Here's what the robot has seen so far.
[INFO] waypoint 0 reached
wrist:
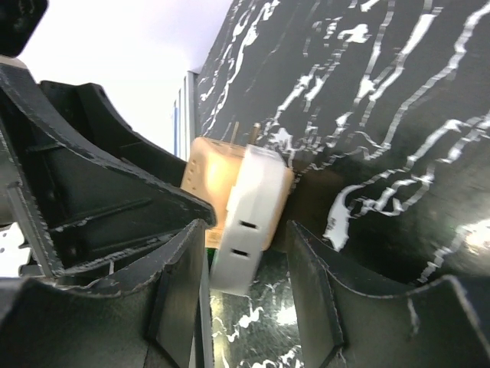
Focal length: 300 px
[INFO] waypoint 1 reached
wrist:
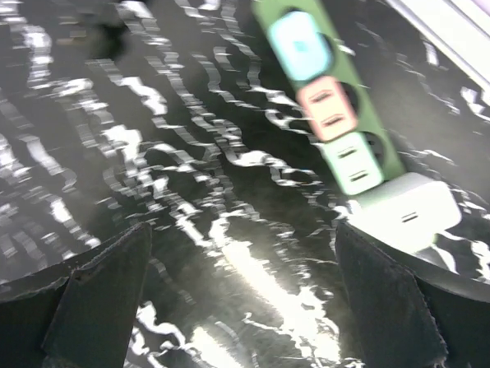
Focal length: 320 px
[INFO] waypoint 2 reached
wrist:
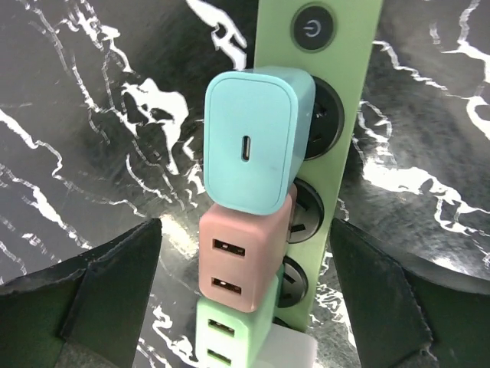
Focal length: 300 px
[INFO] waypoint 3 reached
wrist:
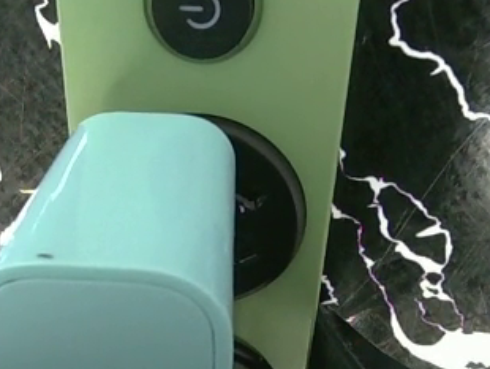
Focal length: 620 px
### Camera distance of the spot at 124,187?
8 cm

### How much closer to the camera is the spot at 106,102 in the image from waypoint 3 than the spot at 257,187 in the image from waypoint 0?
5 cm

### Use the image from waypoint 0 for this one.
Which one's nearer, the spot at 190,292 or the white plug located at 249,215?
the spot at 190,292

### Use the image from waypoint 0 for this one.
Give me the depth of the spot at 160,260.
9 cm

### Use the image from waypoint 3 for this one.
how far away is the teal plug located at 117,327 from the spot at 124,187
2 cm

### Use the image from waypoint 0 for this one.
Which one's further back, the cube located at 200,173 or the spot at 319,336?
the cube located at 200,173

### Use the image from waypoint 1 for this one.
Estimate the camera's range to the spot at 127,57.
33 cm

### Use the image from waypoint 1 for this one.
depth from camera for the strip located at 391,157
29 cm

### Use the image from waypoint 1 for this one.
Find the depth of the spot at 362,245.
12 cm

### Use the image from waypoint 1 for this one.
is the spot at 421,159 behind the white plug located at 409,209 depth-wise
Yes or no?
yes

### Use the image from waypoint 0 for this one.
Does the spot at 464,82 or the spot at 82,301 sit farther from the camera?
the spot at 464,82

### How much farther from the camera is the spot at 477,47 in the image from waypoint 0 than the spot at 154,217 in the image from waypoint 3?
3 cm

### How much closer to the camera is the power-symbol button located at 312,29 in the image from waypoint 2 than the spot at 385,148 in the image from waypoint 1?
17 cm

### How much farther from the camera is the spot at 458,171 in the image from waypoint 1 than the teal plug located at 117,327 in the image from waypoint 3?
21 cm

